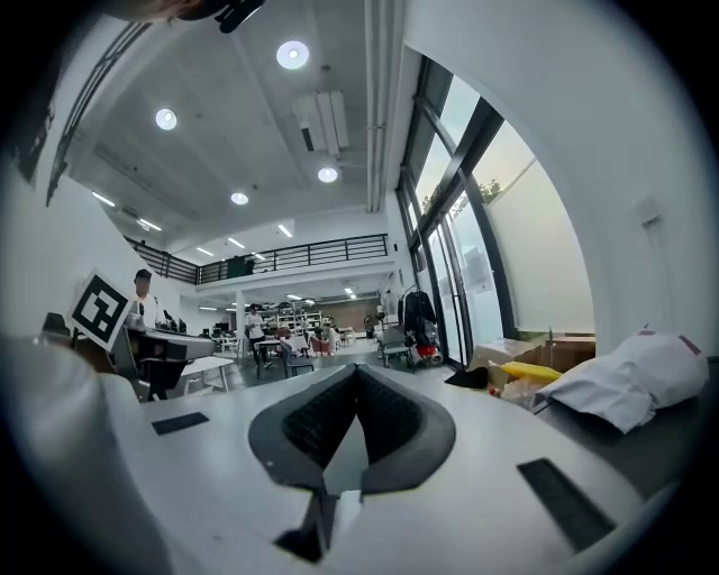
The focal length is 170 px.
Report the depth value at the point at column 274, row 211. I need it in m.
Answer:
5.909 meters
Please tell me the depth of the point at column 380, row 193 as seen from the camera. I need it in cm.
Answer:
521.7 centimeters
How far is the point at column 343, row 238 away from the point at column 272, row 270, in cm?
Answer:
284.5 centimeters
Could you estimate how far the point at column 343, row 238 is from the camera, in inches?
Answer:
231.3 inches
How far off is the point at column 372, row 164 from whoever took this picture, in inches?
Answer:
158.4 inches
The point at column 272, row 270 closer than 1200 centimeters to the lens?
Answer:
yep
